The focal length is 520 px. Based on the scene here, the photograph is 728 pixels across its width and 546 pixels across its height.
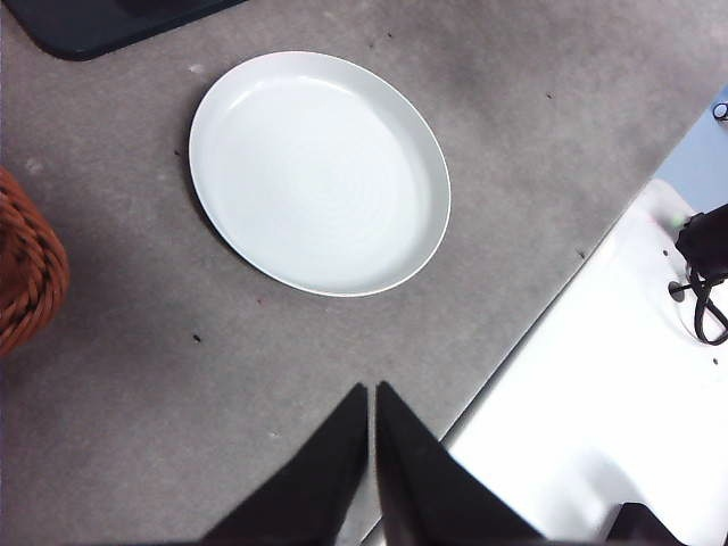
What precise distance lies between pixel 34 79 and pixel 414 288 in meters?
0.277

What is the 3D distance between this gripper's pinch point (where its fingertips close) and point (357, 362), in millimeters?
218

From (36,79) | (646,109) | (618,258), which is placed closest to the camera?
(36,79)

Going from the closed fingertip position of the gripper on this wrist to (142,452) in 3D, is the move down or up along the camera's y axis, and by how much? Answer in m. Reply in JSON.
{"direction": "down", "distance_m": 0.066}

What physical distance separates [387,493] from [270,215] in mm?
265

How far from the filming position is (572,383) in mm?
400

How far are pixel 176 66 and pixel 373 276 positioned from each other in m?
0.198

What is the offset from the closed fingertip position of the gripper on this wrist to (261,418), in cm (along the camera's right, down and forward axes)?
(-6.7, 5.6, 18.2)

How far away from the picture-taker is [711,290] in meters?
0.495

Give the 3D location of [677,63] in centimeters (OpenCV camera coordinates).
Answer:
(35.7, -24.7, 60.8)

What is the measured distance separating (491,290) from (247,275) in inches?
7.35

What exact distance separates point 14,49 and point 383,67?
259mm

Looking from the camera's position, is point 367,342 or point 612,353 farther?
point 612,353

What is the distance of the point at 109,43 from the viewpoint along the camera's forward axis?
0.337 meters

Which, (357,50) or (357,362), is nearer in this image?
(357,362)

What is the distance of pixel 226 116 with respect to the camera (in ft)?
1.148

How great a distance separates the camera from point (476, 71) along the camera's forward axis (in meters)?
0.471

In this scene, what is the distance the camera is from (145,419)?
282 mm

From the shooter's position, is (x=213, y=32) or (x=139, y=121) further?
(x=213, y=32)

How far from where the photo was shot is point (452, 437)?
34.8cm

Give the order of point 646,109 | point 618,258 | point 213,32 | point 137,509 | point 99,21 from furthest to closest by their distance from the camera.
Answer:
point 646,109
point 618,258
point 213,32
point 99,21
point 137,509

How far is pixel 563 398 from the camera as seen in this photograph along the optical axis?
392 millimetres

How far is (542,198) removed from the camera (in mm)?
452

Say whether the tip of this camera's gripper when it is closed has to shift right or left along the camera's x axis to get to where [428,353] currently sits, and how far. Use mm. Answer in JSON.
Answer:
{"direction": "right", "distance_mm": 38}

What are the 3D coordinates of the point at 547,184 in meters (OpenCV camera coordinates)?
(0.155, -0.079, 0.460)

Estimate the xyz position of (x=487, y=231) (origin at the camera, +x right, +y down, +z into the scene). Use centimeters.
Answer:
(9.3, -3.4, 41.7)

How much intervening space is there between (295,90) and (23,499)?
0.985ft
